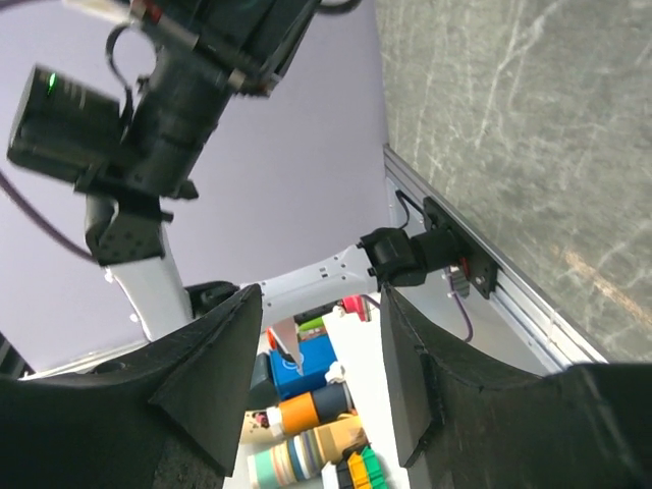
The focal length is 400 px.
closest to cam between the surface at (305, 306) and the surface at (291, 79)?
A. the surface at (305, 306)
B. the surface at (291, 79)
A
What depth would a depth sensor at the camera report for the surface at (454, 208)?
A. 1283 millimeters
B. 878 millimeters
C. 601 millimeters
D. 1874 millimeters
C
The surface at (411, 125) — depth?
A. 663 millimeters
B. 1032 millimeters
A
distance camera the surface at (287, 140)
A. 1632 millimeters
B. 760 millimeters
B
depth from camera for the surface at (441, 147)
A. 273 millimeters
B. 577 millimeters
B
